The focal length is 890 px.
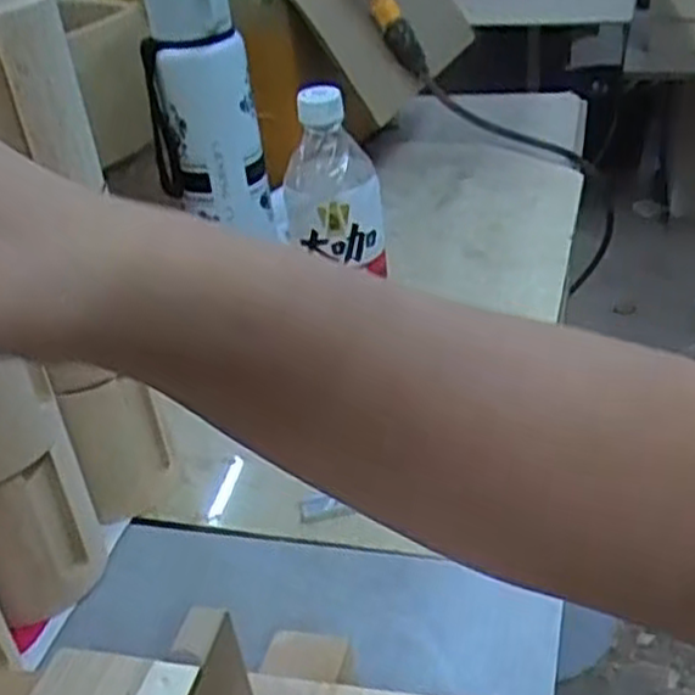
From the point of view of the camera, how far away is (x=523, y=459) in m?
0.222

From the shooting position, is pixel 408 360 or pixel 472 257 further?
pixel 472 257

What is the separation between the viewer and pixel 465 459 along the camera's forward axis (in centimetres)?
21.9

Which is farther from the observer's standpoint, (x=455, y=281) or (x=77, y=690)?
(x=455, y=281)

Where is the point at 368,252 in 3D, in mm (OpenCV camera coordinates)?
(15, -68, 639)

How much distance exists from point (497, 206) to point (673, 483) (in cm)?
60.3

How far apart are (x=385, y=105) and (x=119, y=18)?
29.4cm

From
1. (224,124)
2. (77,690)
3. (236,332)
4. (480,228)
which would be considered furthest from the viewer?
(480,228)

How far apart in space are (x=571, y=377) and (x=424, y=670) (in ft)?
0.853

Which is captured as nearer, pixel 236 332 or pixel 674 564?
pixel 236 332

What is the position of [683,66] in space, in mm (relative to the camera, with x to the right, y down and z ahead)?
(740, -620, 1918)

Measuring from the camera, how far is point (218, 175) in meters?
0.718

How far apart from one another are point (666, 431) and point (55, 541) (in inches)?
13.93

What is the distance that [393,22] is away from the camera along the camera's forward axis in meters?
0.827

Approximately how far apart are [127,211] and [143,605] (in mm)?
339

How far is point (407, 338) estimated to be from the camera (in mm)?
215

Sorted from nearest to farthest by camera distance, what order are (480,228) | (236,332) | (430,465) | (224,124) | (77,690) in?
(236,332) < (430,465) < (77,690) < (224,124) < (480,228)

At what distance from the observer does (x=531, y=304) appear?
71.1 centimetres

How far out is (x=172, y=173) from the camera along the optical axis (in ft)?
2.387

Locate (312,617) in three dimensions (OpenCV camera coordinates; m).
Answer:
(-0.018, 0.141, 0.470)

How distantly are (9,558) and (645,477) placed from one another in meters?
0.345

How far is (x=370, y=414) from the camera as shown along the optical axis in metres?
0.214

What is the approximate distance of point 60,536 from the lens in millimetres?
485
